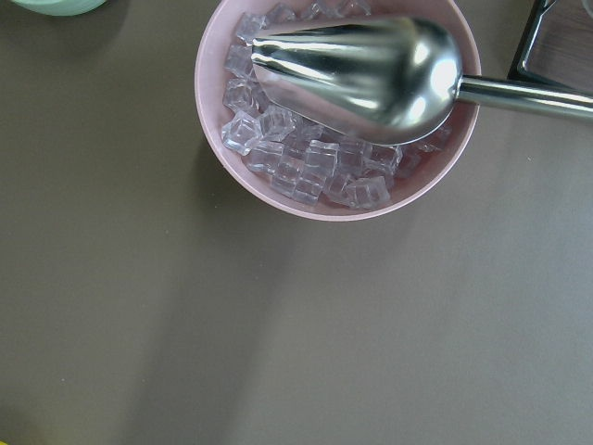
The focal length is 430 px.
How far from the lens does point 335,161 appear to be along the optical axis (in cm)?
33.2

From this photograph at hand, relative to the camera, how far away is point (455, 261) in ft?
1.25

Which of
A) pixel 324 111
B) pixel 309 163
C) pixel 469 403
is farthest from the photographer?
pixel 469 403

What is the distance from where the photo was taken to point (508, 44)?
1.305 feet

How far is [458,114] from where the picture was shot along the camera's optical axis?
30.6 centimetres

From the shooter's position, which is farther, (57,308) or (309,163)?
(57,308)

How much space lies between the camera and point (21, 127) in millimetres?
394

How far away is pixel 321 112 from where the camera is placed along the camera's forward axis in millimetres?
311

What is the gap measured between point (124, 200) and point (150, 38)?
154 millimetres

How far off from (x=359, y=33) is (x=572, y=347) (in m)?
0.32

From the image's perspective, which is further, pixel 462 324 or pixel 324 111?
pixel 462 324

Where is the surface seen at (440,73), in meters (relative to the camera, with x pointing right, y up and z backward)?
(0.091, 0.094, -0.272)

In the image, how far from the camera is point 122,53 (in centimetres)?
39.9

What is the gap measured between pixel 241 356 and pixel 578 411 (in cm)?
29.5

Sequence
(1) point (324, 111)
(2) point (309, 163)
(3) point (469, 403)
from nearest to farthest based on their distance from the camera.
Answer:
(1) point (324, 111) → (2) point (309, 163) → (3) point (469, 403)

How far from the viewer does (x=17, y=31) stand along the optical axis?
402 mm

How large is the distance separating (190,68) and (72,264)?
208mm

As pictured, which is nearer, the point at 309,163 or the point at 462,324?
the point at 309,163

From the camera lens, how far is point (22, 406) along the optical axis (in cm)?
37.1

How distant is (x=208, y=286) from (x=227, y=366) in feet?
0.24

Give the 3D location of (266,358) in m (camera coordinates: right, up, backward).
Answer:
(-0.027, -0.120, -0.373)

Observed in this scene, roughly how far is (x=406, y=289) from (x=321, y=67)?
20.3 cm

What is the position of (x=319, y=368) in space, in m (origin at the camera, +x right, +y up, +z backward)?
(0.019, -0.128, -0.372)
